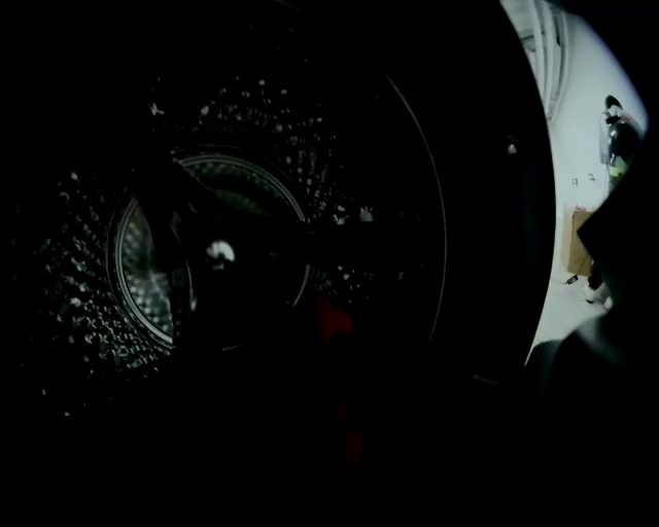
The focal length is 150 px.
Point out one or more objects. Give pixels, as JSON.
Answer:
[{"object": "red strip", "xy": [336, 320]}, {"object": "dark perforated drum", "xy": [153, 268]}]

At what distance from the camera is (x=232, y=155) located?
309 mm

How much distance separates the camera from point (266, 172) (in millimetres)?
364

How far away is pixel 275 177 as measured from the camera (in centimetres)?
37.5
